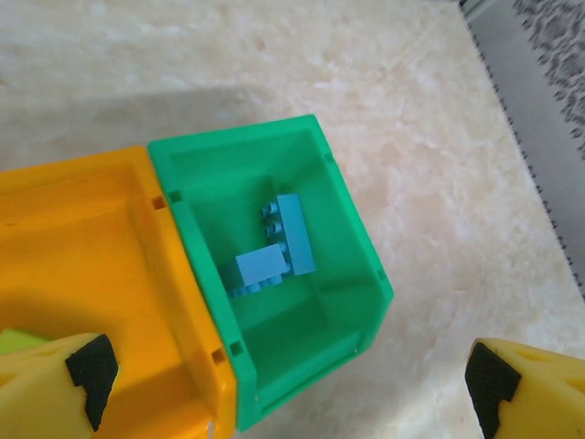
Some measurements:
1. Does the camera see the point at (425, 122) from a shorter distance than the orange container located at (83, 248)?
No
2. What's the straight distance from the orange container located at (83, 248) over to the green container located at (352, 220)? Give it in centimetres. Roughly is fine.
About 18 cm, straight-line.
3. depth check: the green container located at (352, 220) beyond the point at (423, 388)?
No
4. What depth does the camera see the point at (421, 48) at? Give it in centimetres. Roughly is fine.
It's about 47 cm away.
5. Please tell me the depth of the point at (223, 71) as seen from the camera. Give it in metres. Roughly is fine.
I'd estimate 0.33 m.
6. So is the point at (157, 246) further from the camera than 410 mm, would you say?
No
